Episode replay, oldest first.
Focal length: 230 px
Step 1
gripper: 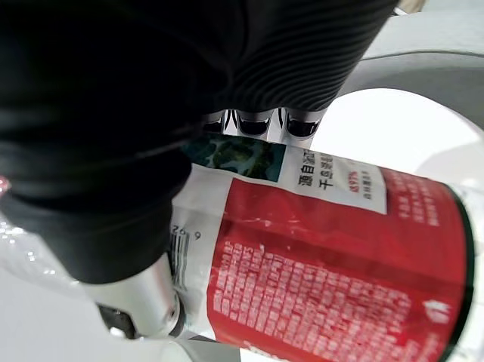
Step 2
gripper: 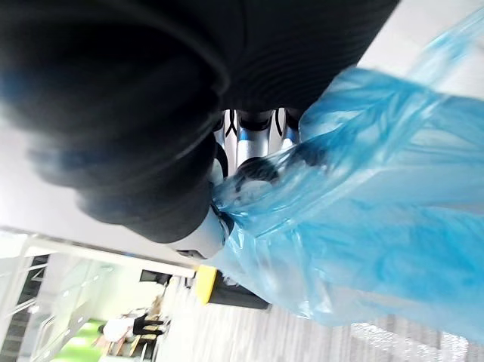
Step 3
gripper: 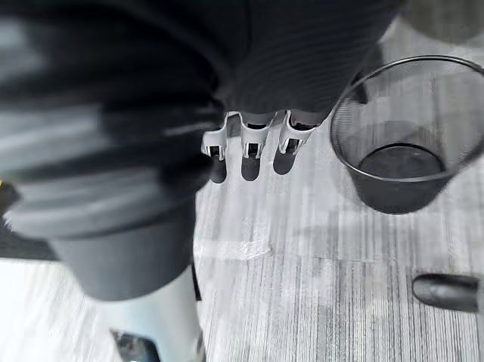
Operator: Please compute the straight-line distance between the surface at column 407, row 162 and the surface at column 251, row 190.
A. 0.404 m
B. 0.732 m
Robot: A
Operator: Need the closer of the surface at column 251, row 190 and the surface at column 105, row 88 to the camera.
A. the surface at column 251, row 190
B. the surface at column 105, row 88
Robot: B
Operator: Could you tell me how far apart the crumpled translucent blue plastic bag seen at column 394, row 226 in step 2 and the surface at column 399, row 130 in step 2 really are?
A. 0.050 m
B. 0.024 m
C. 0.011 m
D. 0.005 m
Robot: A
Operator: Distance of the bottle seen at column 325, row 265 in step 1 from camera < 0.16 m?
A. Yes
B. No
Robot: A
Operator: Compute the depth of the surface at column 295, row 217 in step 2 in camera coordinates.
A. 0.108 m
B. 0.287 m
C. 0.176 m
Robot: A
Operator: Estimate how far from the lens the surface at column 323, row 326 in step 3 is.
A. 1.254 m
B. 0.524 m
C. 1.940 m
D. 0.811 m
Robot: B
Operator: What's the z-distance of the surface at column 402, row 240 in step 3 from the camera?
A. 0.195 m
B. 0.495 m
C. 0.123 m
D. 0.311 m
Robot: B
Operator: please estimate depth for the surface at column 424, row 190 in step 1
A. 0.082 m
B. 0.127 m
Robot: A
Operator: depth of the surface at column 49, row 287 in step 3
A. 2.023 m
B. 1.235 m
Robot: B
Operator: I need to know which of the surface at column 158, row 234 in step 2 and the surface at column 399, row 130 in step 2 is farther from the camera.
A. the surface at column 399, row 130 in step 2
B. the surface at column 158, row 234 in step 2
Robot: A
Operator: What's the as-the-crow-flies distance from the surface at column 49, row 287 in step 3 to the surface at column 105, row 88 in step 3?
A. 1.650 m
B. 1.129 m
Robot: A
